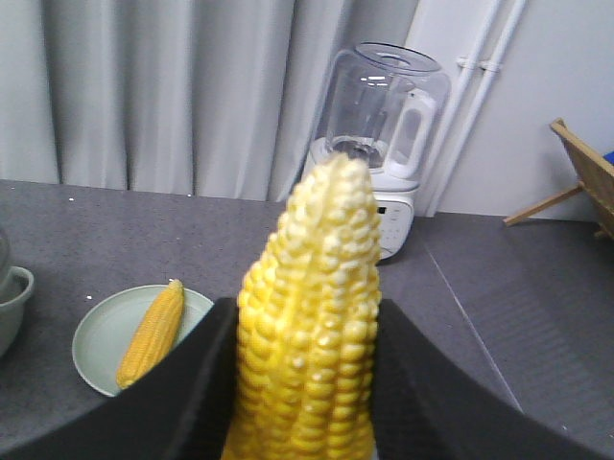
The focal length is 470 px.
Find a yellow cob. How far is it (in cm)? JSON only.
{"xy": [310, 296], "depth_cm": 10.4}
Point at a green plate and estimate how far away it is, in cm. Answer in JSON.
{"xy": [103, 334], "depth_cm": 64.4}
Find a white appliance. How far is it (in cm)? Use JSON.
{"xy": [387, 93], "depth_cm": 76.8}
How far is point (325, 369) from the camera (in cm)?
10.1
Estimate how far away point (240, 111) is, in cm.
90.5
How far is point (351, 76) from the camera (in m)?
0.779
